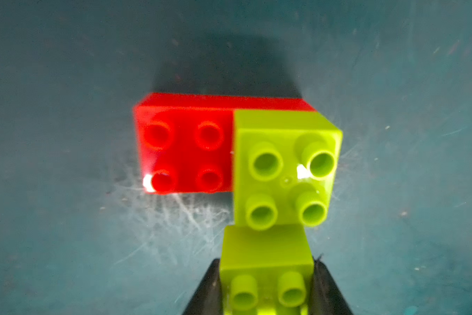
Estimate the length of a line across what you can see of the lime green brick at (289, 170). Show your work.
Actual size: about 3.1 cm
Edges: (233, 169), (335, 171)
Apparent size = sqrt((335 - 233)^2 + (171 - 169)^2) = 102 px
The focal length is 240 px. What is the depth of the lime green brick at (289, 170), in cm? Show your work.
Depth = focal length * actual size / apparent size = 240 * 3.1 / 102 = 7.3 cm
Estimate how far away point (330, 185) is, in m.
0.078
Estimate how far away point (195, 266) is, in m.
0.124
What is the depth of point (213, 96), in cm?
9.2
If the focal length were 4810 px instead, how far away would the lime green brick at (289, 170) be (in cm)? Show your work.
Depth = focal length * actual size / apparent size = 4810 * 3.1 / 102 = 146.2 cm
